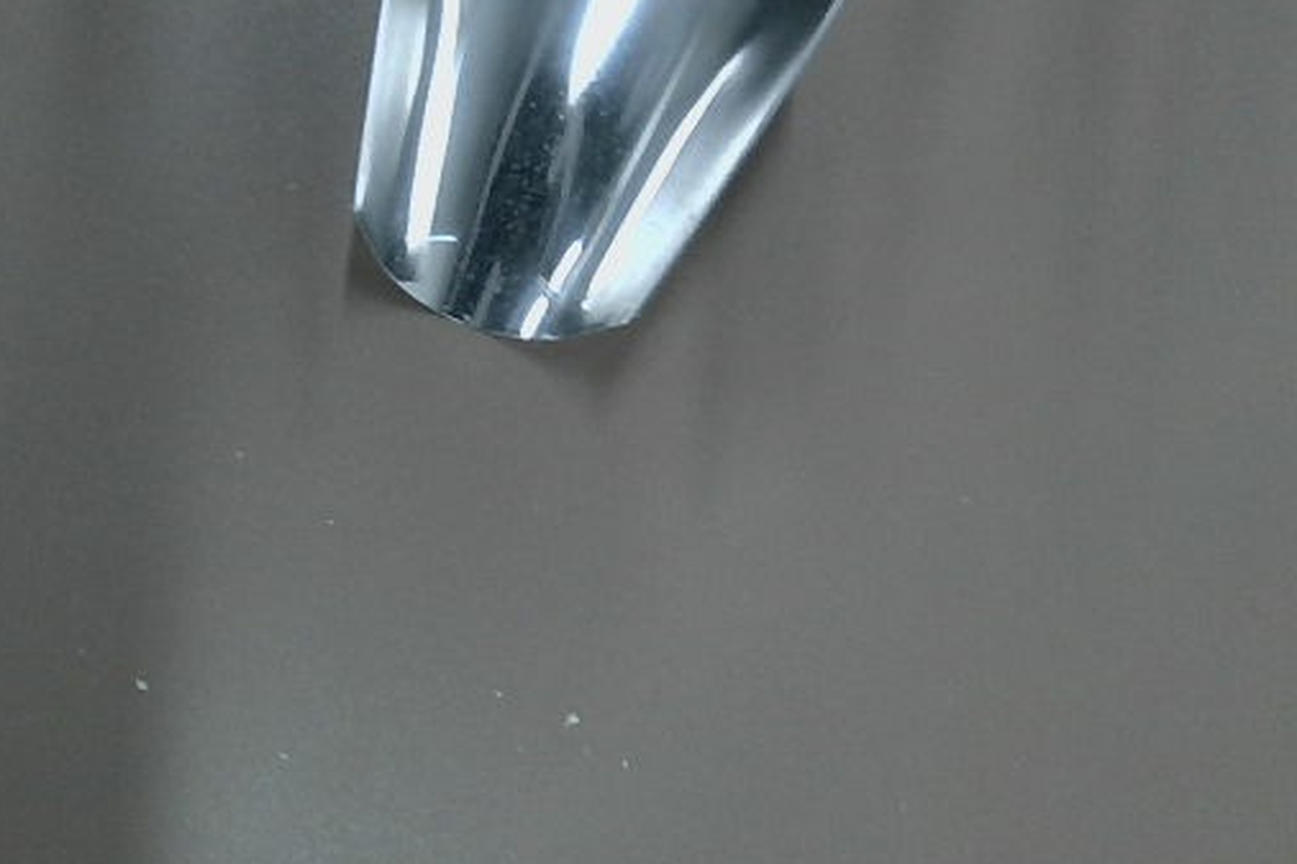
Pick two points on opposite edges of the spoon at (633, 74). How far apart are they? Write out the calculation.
True size ≈ 9.2 cm
Endpoints: (377, 35), (785, 97)
Apparent size = √((785 - 377)² + (97 - 35)²) = 413 px
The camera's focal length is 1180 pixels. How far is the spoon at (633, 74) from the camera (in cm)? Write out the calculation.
Distance = focal length · true size / apparent size = 1180 · 9.2 / 413 = 26.3 cm
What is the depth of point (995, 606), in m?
0.300
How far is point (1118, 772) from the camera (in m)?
0.305
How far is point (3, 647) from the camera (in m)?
0.274
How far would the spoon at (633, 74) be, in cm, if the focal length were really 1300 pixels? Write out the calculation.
Distance = focal length · true size / apparent size = 1300 · 9.2 / 413 = 29.0 cm
